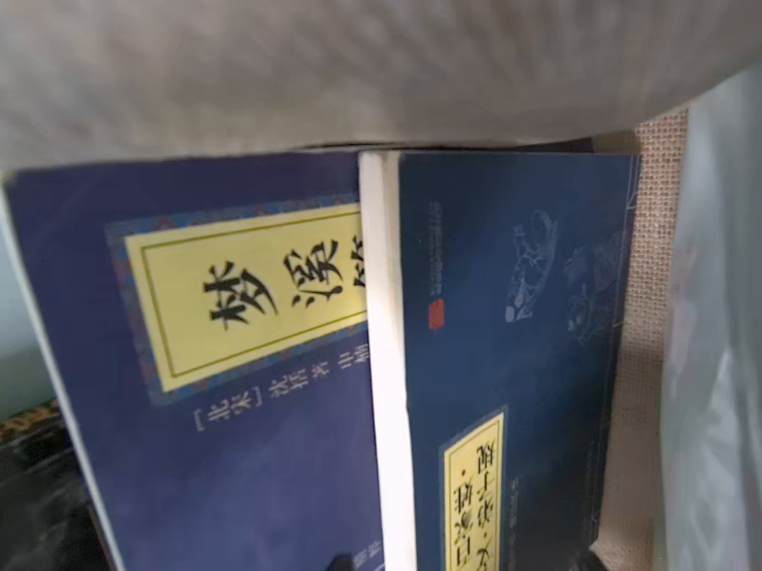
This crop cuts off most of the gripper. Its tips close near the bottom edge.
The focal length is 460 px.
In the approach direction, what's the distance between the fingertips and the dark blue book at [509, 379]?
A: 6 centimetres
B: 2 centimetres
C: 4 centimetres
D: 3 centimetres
A
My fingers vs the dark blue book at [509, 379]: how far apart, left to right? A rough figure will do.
2 centimetres to the right
